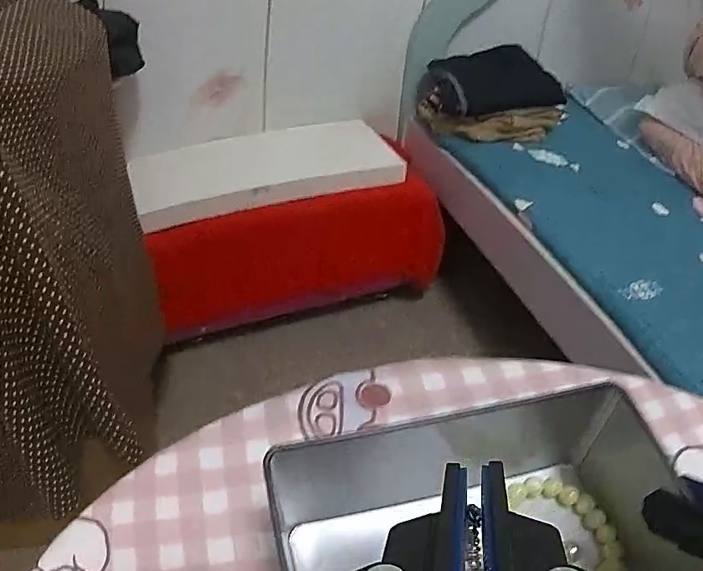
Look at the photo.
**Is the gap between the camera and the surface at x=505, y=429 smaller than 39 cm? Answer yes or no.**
yes

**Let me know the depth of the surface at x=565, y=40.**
I'd say 139.4 cm.

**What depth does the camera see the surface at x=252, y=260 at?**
113.6 cm.

